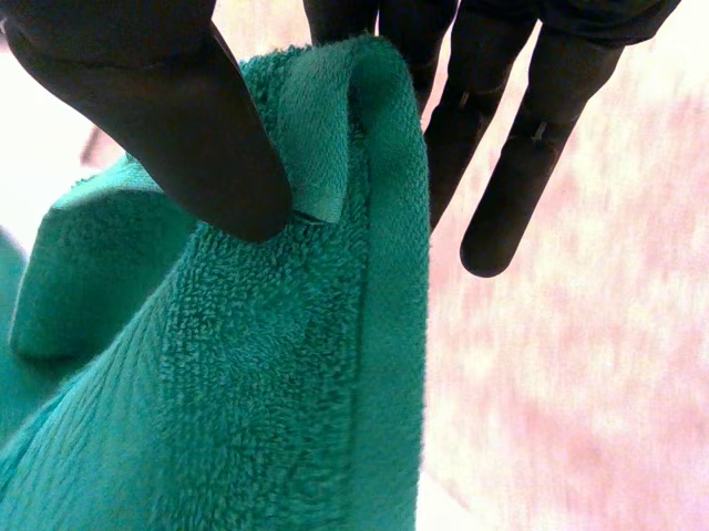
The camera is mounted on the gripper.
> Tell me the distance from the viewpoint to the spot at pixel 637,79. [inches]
19.4
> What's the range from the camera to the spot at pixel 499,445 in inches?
22.7
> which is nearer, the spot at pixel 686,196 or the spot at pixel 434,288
spot at pixel 686,196
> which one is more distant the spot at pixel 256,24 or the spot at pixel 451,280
spot at pixel 256,24
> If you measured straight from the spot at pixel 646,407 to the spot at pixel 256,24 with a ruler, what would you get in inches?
32.5
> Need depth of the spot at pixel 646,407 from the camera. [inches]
19.9
